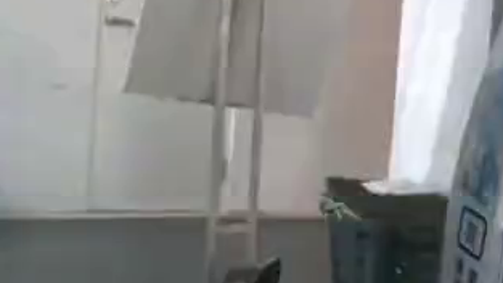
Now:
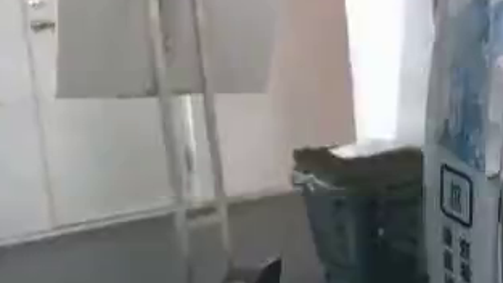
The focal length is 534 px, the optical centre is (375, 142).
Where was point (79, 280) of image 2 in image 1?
[103, 265]
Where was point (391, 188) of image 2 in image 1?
[413, 230]
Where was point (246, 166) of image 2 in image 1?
[280, 186]
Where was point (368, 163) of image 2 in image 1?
[396, 201]
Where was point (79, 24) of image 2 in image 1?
[159, 28]
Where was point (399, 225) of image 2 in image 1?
[416, 267]
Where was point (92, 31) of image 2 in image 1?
[167, 36]
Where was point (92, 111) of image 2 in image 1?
[144, 108]
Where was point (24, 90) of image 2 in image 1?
[87, 78]
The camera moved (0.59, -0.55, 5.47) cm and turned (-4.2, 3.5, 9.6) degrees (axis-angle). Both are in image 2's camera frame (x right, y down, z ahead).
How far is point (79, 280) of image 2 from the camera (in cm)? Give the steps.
Same point in image 1: (103, 265)
Lens distortion: small
Without the rotation = (103, 265) rotated by (4.2, -3.5, -9.6) degrees = (88, 275)
Parallax in x = 88 - 79 = 9 px, too small to triangulate
Depth: about 212.3 cm
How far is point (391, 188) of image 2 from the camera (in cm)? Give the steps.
Same point in image 1: (413, 230)
Lens distortion: small
Without the rotation = (413, 230) rotated by (4.2, -3.5, -9.6) degrees = (391, 185)
Parallax in y = 185 - 188 = -3 px, too small to triangulate
Depth: about 140.2 cm
